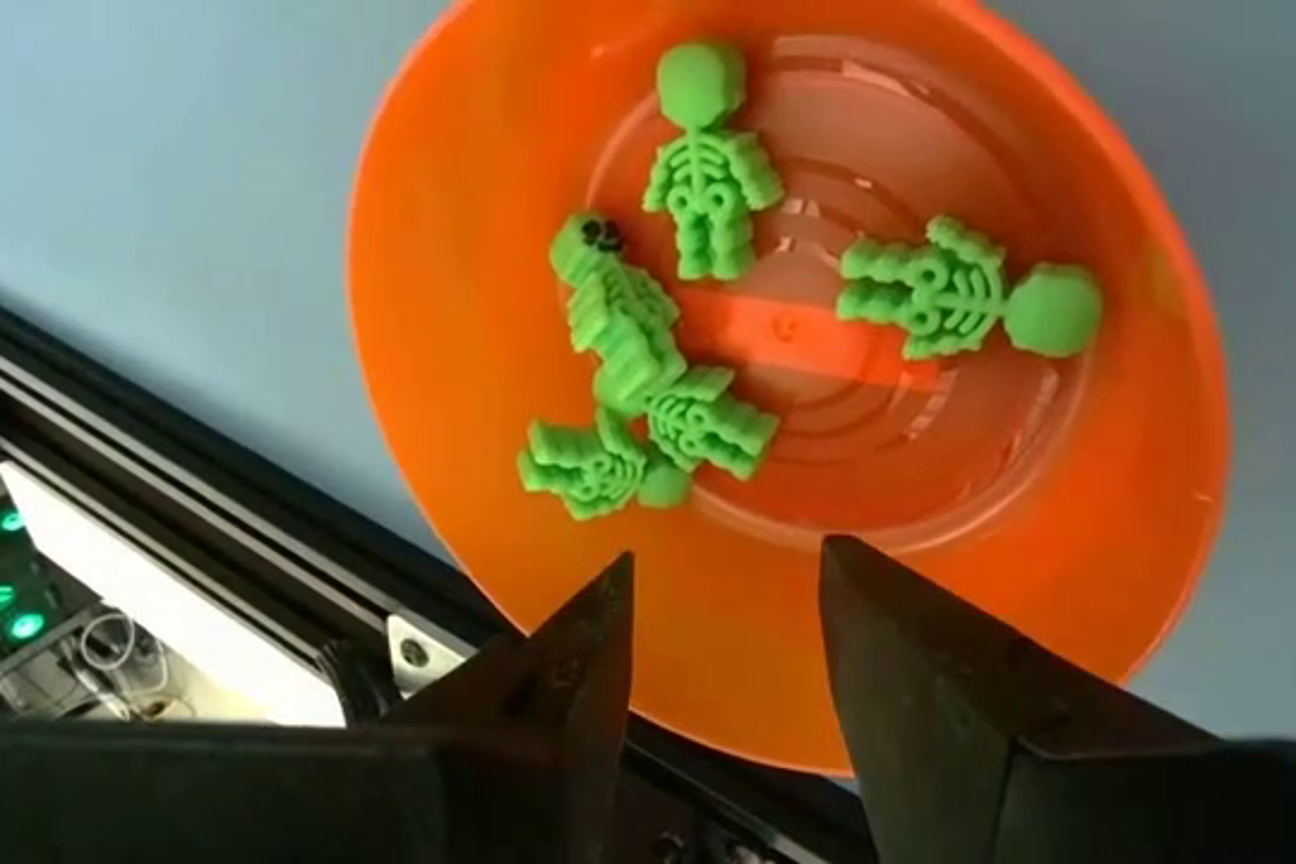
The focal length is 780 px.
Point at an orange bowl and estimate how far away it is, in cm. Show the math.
Pixel: (1110, 313)
Edge pixels: (366, 388), (1225, 388)
Span in pixels = 1225 - 366 = 859 px
Physical span ≈ 11.2 cm
Depth = focal length * physical span / span in pixels = 780 * 11.2 / 859 = 10.2 cm
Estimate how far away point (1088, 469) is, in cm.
11.1
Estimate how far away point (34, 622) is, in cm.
277.7
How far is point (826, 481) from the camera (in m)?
0.144
